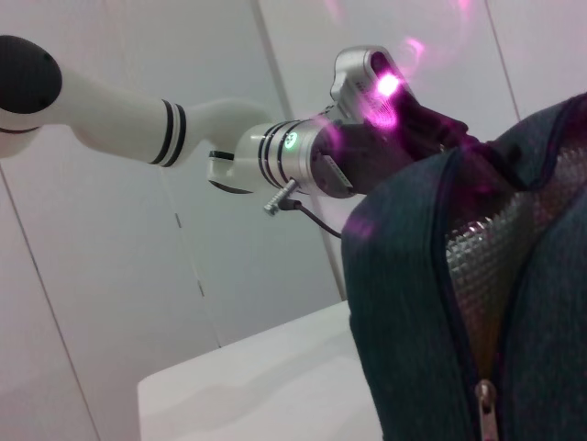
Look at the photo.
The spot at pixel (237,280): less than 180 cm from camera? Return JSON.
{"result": true}
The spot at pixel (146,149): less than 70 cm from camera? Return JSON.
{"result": true}
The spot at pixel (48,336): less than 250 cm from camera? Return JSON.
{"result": true}
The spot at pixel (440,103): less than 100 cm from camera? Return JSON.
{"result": true}
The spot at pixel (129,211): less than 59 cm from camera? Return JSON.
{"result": false}
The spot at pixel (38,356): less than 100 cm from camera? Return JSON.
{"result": false}
